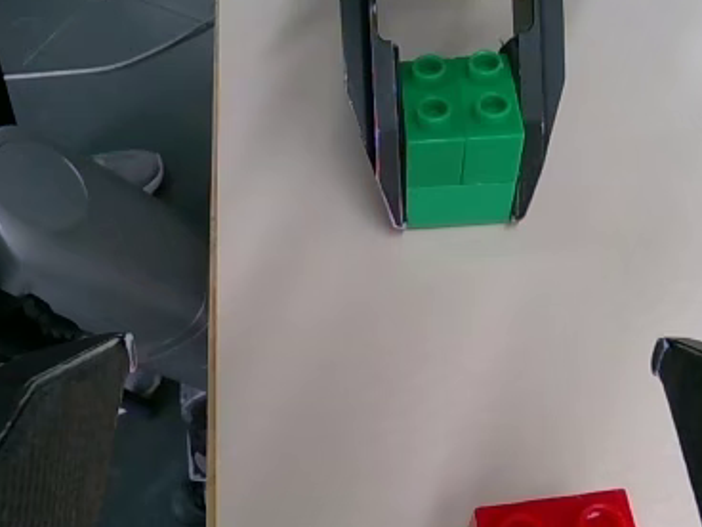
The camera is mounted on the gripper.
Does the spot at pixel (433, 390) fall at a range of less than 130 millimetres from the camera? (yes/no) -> No.
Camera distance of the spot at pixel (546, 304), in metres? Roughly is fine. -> I'd say 0.21 metres.
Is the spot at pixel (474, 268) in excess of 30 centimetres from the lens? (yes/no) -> No.
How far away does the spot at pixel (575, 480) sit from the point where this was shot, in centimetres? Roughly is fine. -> That's 18 centimetres.
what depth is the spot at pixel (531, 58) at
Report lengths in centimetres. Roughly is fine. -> 21 centimetres, roughly.
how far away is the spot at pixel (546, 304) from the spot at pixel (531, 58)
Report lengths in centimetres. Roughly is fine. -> I'd say 7 centimetres.
